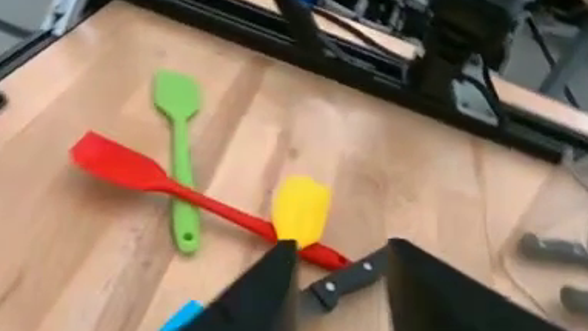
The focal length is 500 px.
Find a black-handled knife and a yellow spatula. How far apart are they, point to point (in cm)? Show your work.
Black-handled knife: pixel (359, 276), depth ≈ 32.7 cm
Yellow spatula: pixel (300, 203), depth ≈ 35.7 cm
Difference in the image plane ≈ 5.9 cm
Depth difference = 35.7 − 32.7 = 3.0 cm
Total distance = √(difference in the image plane² + depth difference²) = √(5.9² + 3.0²) = 6.6 cm
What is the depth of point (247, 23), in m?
0.539
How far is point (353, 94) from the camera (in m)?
0.542
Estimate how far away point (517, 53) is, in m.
3.253
